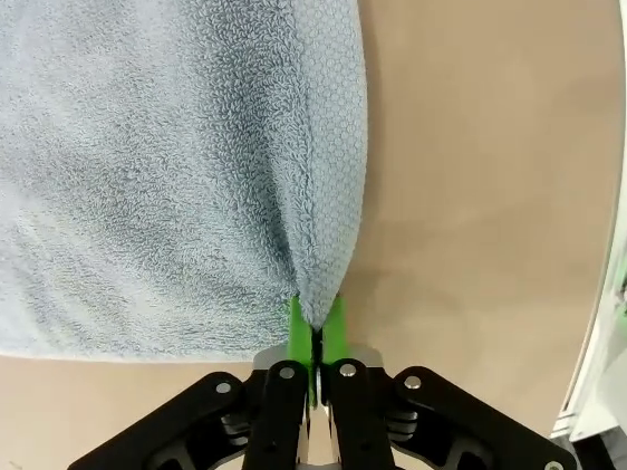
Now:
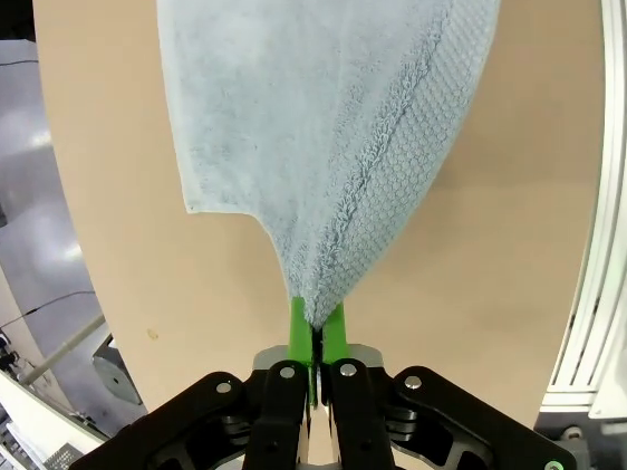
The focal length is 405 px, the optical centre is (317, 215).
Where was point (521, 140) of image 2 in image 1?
[471, 157]
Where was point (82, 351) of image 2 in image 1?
hidden
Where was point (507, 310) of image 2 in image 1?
hidden
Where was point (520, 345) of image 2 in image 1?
hidden
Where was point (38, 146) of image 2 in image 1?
out of view
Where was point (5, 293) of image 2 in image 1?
out of view
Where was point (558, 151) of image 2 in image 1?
[548, 168]
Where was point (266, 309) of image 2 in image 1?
hidden
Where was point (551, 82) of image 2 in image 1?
[525, 20]
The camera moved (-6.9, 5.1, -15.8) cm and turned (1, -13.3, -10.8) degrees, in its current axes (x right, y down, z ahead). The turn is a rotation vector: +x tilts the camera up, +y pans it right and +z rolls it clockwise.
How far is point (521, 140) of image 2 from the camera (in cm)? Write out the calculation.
In image 1: (471, 157)
Lens distortion: too large to triangulate
Depth ≈ 27.0 cm
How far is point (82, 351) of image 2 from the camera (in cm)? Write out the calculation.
In image 1: hidden, so can't triangulate
Depth ≈ 244.4 cm
